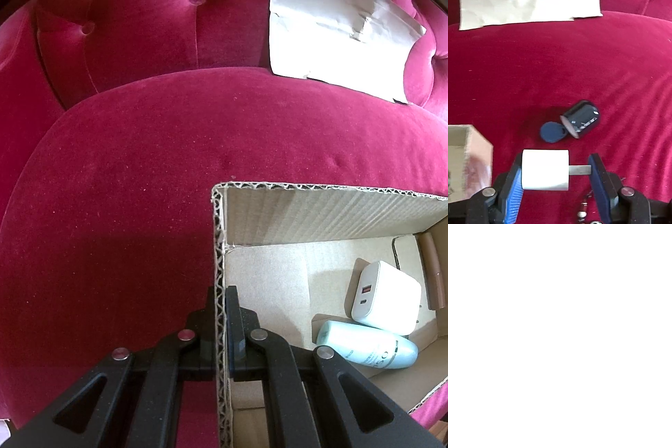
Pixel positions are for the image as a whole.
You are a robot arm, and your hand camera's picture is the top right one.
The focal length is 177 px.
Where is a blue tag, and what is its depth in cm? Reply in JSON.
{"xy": [551, 132], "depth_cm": 22.1}
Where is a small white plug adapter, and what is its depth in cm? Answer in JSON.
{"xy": [546, 169], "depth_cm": 10.6}
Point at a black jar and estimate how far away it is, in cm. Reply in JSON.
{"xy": [581, 118], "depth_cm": 19.7}
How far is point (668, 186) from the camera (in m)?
0.195
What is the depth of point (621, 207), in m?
0.067
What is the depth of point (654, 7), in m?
0.349
